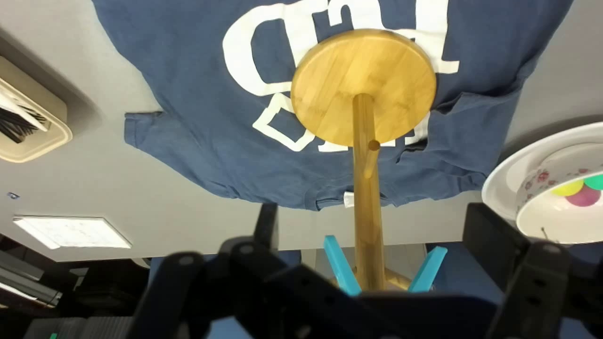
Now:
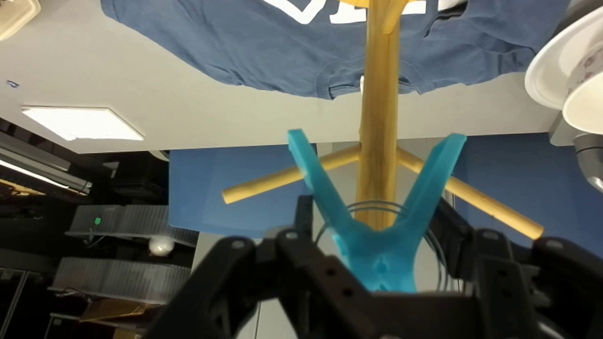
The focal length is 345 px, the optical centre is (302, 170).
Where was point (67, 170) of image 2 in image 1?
[38, 280]
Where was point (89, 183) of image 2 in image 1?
[59, 294]
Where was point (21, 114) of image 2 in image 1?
[11, 223]
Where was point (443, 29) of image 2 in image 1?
[410, 158]
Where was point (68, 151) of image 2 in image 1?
[46, 259]
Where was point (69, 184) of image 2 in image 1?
[38, 295]
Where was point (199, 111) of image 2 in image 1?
[193, 220]
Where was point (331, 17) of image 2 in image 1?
[319, 147]
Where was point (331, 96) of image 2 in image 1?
[318, 208]
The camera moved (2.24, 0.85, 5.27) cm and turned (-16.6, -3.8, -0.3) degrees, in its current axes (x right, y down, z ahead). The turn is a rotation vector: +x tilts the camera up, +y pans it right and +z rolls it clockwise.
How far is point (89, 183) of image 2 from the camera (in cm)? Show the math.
Match in image 1: (59, 294)
Lens distortion: small
Corrected for the turn = (59, 294) rotated by (16.6, 3.8, 0.3) degrees = (104, 185)
Disparity in x = 104 − 89 = 15 px
Pixels from centre = 104 − 302 = -198 px
Depth = (focal length × move right − pixels from centre × move ahead) ÷ disparity = (345 × 2.24 − (-198) × 5.27) ÷ 15 = (772.8 − (-1043.46)) ÷ 15 = 1816.26 ÷ 15 = 121.1 cm
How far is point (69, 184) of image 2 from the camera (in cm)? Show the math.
Match in image 1: (38, 295)
Lens distortion: small
Corrected for the turn = (38, 295) rotated by (16.6, 3.8, 0.3) degrees = (86, 186)
Disparity in x = 86 − 69 = 17 px
Pixels from centre = 86 − 302 = -216 px
Depth = (focal length × move right − pixels from centre × move ahead) ÷ disparity = (345 × 2.24 − (-216) × 5.27) ÷ 17 = (772.8 − (-1138.32)) ÷ 17 = 1911.12 ÷ 17 = 112.4 cm
